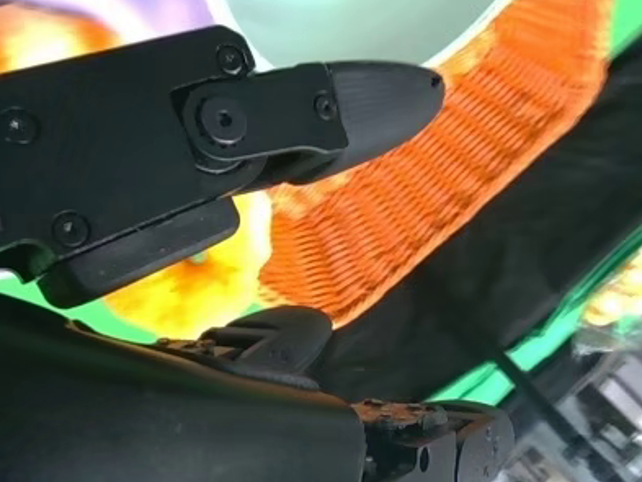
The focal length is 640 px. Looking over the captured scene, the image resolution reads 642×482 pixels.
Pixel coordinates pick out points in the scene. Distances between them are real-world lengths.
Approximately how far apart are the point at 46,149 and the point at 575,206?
939 mm

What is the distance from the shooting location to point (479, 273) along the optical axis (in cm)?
91.6

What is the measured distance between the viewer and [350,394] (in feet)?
2.957

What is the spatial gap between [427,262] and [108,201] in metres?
0.886

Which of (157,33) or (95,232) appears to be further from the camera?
(157,33)

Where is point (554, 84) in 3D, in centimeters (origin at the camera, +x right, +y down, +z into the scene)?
(18.1, -12.2, 48.2)

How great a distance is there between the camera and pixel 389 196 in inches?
19.42

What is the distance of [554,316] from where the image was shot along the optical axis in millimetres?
880

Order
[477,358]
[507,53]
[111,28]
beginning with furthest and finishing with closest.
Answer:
1. [477,358]
2. [507,53]
3. [111,28]

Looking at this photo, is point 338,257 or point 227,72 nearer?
point 227,72

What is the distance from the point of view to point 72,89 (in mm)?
74

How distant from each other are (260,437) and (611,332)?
3.442 feet

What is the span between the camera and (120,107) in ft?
0.253

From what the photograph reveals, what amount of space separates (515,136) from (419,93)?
1.343 ft

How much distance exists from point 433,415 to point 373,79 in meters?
0.058

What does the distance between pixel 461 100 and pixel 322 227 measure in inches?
5.88

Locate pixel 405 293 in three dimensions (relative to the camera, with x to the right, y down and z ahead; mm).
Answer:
(127, 78, 936)

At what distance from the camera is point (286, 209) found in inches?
18.82

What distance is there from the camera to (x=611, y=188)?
0.910 metres

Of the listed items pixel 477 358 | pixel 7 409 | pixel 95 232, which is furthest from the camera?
pixel 477 358

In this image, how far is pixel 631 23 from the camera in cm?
63.3

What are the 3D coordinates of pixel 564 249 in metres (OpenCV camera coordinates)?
(0.354, 0.012, 0.896)
